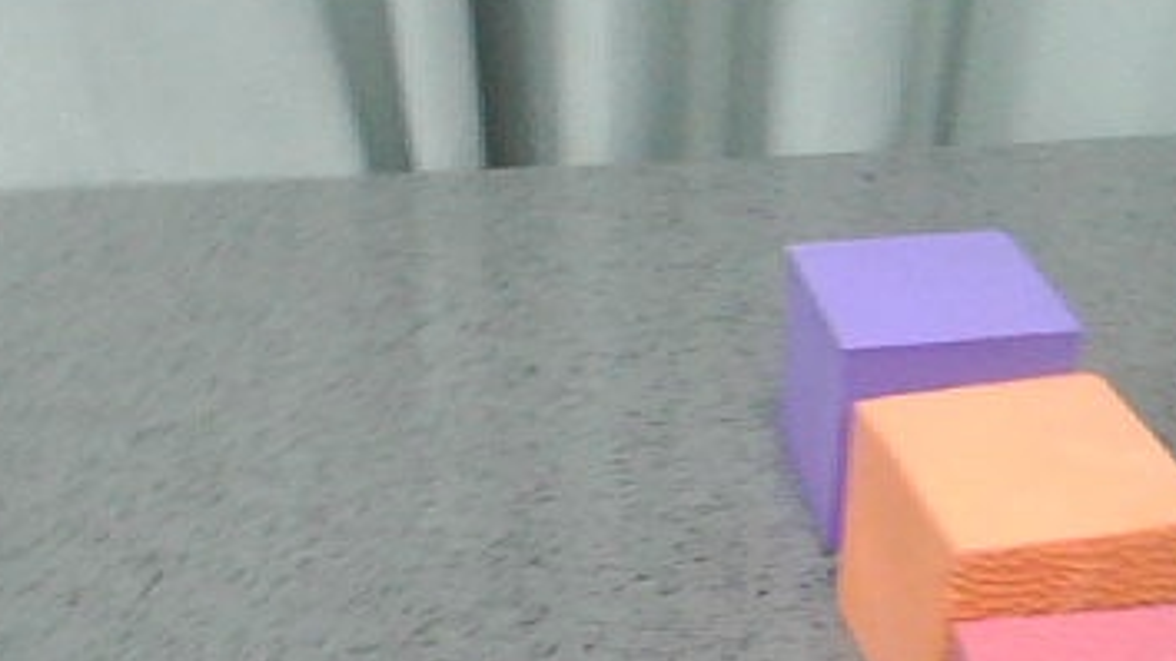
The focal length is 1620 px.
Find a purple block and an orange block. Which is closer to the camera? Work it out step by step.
Purple block: at (898, 313), depth ~ 40.2 cm
Orange block: at (1021, 496), depth ~ 33.3 cm
Depths: 33.3 < 40.2
Answer: orange block
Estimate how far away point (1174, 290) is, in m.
0.545
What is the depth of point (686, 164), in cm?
63.3
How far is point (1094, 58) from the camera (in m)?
0.649
